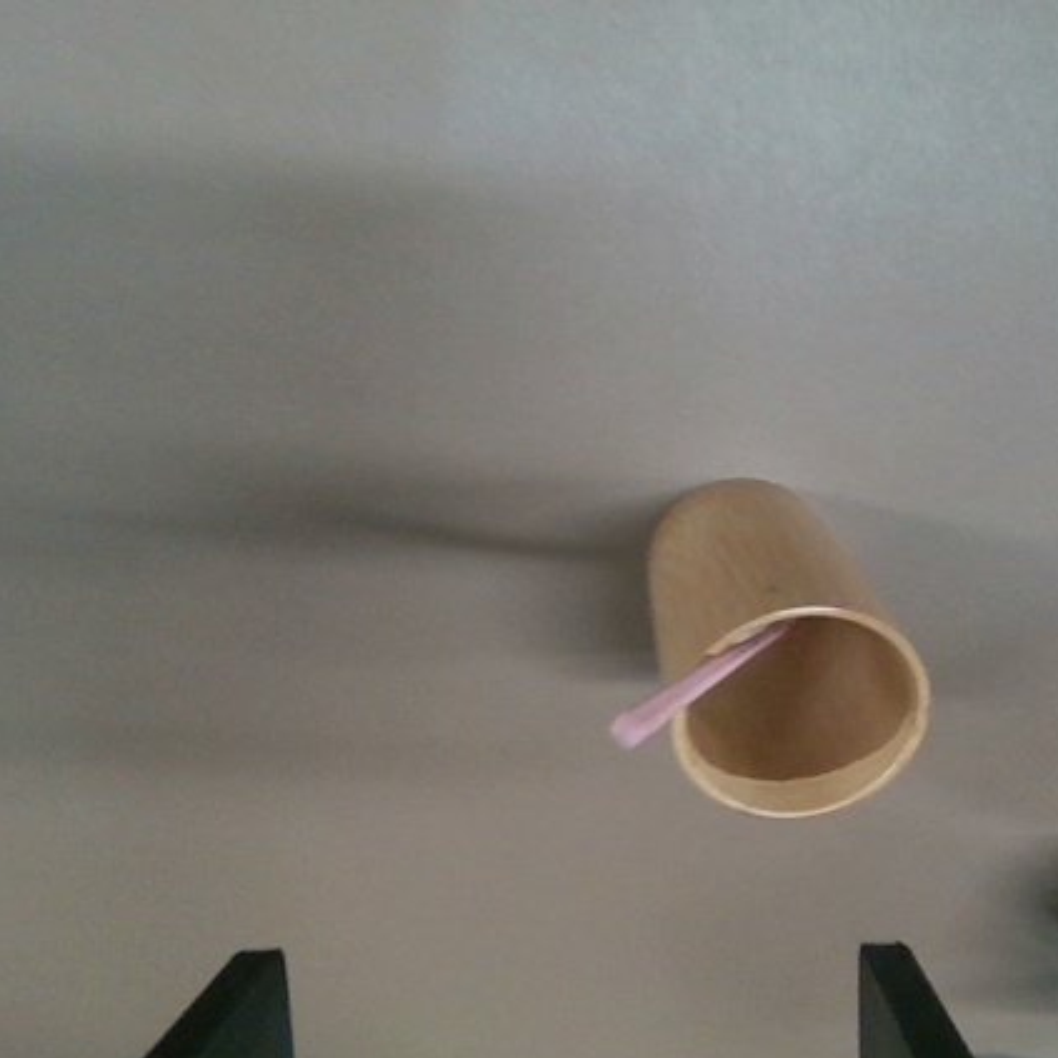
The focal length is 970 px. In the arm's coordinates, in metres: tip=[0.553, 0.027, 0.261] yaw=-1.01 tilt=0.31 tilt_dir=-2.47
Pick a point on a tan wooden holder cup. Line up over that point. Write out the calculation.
Tan wooden holder cup: at (816, 724)
Going straight down, the gripper lands at: (584, 490)
Offset right in the picture ≈ 0.083 m
Offset up in the picture ≈ -0.065 m
Picture right, in the arm's axes = (cos(yaw), sin(yaw)) = (cos(-1.01), sin(-1.01)) = (0.532, -0.847)
Picture up, in the arm's axes = (-sin(yaw), cos(yaw)) = (0.847, 0.532)
Move = offset right * picture right + offset up * picture up = 0.083 * (0.532, -0.847) + (-0.065) * (0.847, 0.532) = (-0.011, -0.105) m
Goal = tip + move = (0.553, 0.027) + (-0.011, -0.105) = (0.542, -0.078) m
Distance to move = sqrt((-0.011)^2 + (-0.105)^2) = 0.106 m
Lined up already (within 0.02 m)? 0.106 >= 0.02, so no
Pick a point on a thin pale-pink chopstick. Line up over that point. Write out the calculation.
Thin pale-pink chopstick: at (639, 724)
Going straight down, the gripper lands at: (584, 490)
Offset right in the picture ≈ 0.017 m
Offset up in the picture ≈ -0.039 m
Picture right, in the arm's axes = (cos(yaw), sin(yaw)) = (cos(-1.01), sin(-1.01)) = (0.532, -0.847)
Picture up, in the arm's axes = (-sin(yaw), cos(yaw)) = (0.847, 0.532)
Move = offset right * picture right + offset up * picture up = 0.017 * (0.532, -0.847) + (-0.039) * (0.847, 0.532) = (-0.024, -0.035) m
Goal = tip + move = (0.553, 0.027) + (-0.024, -0.035) = (0.529, -0.008) m
Distance to move = sqrt((-0.024)^2 + (-0.035)^2) = 0.042 m
Lined up already (within 0.02 m)? 0.042 >= 0.02, so no
